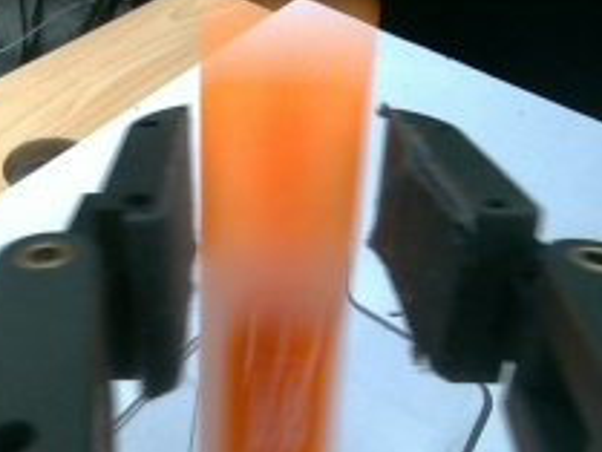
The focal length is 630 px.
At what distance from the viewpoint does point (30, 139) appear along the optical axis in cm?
34.3

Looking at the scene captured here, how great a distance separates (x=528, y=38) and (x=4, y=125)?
0.760 metres

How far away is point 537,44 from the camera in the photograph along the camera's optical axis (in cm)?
89.2

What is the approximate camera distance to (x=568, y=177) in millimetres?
381

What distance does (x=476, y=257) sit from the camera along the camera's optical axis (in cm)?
7.9

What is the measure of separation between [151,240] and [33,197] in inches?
9.25

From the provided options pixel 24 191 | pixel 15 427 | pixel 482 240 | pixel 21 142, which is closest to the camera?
pixel 15 427

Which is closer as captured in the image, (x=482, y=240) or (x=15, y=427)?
(x=15, y=427)

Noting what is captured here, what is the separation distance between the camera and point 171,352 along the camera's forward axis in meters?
0.085

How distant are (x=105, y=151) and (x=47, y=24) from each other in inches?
57.07

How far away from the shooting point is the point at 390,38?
458 millimetres

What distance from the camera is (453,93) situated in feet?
1.386

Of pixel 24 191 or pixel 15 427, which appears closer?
pixel 15 427

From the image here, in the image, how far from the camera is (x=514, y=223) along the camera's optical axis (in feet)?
0.260

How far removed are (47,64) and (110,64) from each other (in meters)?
0.041

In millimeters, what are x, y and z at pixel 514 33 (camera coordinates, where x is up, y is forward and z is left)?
(272, 907, -298)

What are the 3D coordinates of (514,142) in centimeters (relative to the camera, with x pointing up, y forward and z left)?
(5.1, 39.6, -13.0)
